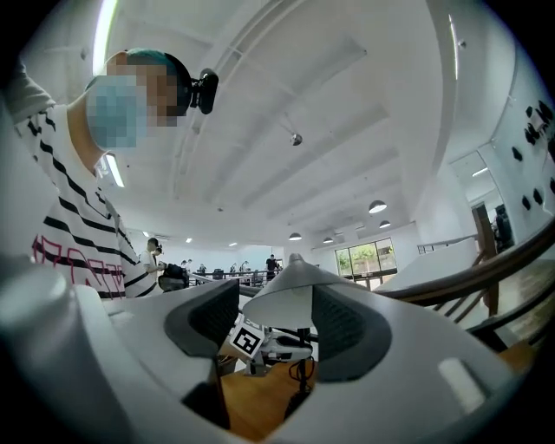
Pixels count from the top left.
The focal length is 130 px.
### Guess how far the surface at column 375, row 135 is from the lens. Give it in m. Just the number.
2.58

### which is nearer, the surface at column 319, row 103 or the surface at column 225, row 147
surface at column 319, row 103

### How distant is the surface at column 266, row 263 from the surface at column 169, row 228 (m)? Just the number.
4.64

### Between the surface at column 336, row 146 and the surface at column 328, row 182, what's the distance (m)? Just the number.
1.43

